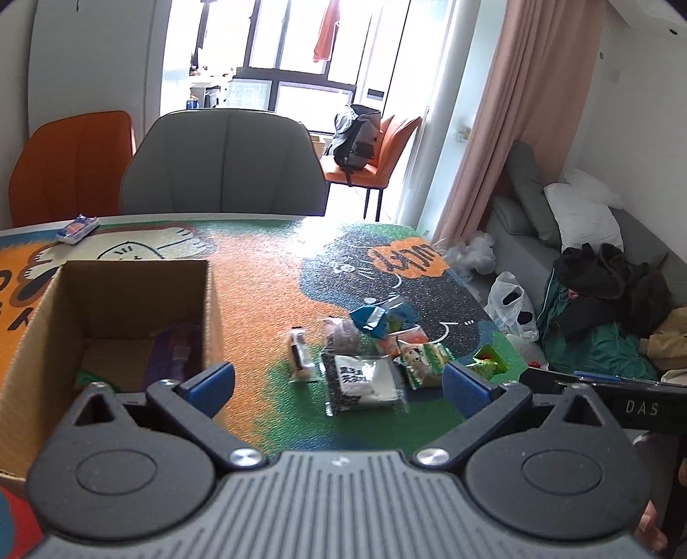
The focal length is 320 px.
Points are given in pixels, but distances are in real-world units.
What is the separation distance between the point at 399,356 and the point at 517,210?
5.992 ft

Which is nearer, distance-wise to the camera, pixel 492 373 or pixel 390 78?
pixel 492 373

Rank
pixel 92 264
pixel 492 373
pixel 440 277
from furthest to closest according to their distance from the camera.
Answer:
1. pixel 440 277
2. pixel 492 373
3. pixel 92 264

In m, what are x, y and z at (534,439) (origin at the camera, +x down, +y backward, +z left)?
(0.033, -0.055, -0.043)

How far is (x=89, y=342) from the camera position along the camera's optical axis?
25.5cm

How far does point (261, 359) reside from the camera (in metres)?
0.31

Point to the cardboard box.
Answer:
(128, 275)

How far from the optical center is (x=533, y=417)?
74 mm

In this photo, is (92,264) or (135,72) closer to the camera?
(92,264)

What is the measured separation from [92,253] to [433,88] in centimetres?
187.7

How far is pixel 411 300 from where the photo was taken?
1.434 feet

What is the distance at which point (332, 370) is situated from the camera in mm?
289

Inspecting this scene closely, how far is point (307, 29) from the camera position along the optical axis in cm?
227.0

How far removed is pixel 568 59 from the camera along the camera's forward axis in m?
1.30

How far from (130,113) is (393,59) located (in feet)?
6.93

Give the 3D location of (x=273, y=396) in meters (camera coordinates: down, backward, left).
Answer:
(0.099, -0.279, 0.061)

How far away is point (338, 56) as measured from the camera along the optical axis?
99.37 inches

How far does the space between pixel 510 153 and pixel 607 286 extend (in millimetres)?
1052
